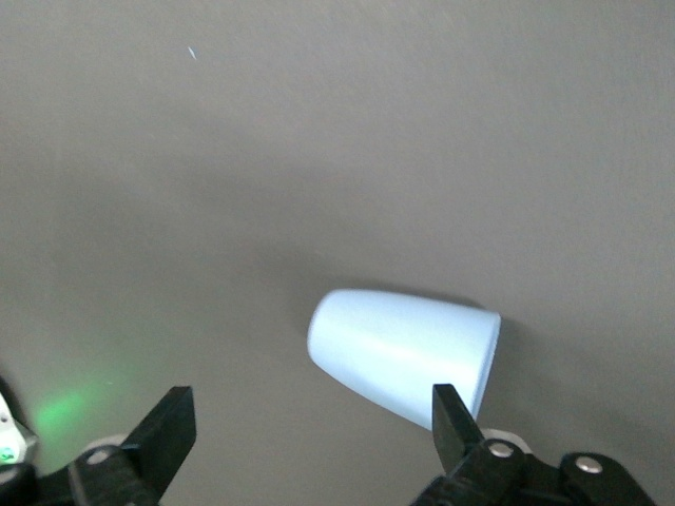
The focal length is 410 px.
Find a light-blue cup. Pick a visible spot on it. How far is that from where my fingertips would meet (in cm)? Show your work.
Where the fingertips would meet: pixel (315, 412), depth ≈ 16.4 cm
Light-blue cup: pixel (406, 353), depth ≈ 22.7 cm
Ahead = object depth − fingertip depth = 22.7 − 16.4 = 6.3 cm
Right of the fingertips ≈ 4.7 cm
Down from the fingertips ≈ -0.9 cm
Total distance = √(ahead² + right² + down²) = √(6.3² + 4.7² + (-0.9)²) = 7.9 cm
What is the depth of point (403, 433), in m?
0.32
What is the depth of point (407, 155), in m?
0.27
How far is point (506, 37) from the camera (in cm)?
23.0
